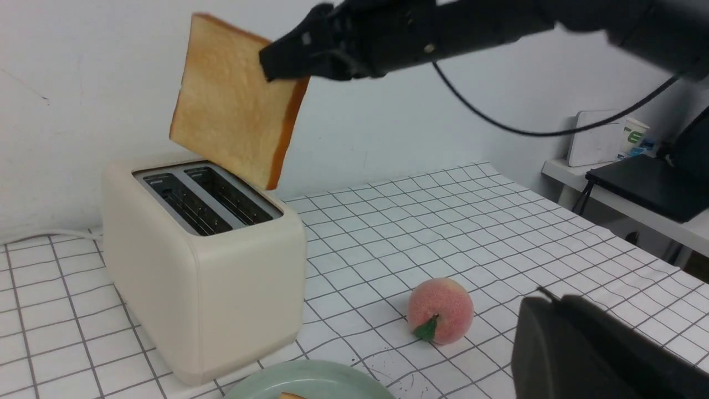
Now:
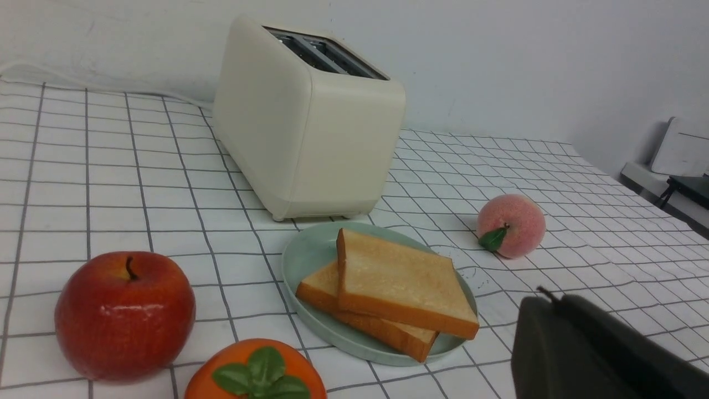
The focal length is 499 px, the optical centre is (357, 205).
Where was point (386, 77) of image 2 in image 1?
[279, 208]
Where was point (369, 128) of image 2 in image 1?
[271, 271]
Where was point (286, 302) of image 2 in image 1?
out of view
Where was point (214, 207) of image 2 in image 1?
[122, 388]
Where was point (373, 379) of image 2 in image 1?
out of view
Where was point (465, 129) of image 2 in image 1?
[382, 180]
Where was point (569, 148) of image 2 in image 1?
[488, 168]
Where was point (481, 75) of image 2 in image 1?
[386, 127]
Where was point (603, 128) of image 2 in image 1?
[515, 143]
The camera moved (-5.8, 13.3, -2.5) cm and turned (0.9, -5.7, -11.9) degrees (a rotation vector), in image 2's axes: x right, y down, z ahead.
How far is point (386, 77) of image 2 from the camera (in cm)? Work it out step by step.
In image 1: (279, 208)
Lens distortion: small
With the camera's turn undone = (279, 208) rotated by (-0.9, 5.7, 11.9) degrees = (329, 205)
Disparity in y = 205 − 77 = 128 px
Pixels from centre = 205 − 205 = 0 px
Depth = (focal length × move down − pixels from centre × move ahead) ÷ disparity = (499 × 13.3 − 0 × (-2.5)) ÷ 128 = (6636.7 − 0) ÷ 128 = 6636.7 ÷ 128 = 51.8 cm
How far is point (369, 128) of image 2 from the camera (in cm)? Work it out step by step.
In image 1: (271, 271)
Lens distortion: small
With the camera's turn undone = (271, 271) rotated by (-0.9, 5.7, 11.9) degrees = (309, 264)
Disparity in y = 264 − 128 = 136 px
Pixels from centre = 264 − 205 = 59 px
Depth = (focal length × move down − pixels from centre × move ahead) ÷ disparity = (499 × 13.3 − 59 × (-2.5)) ÷ 136 = (6636.7 − (-147.5)) ÷ 136 = 6784.2 ÷ 136 = 49.9 cm
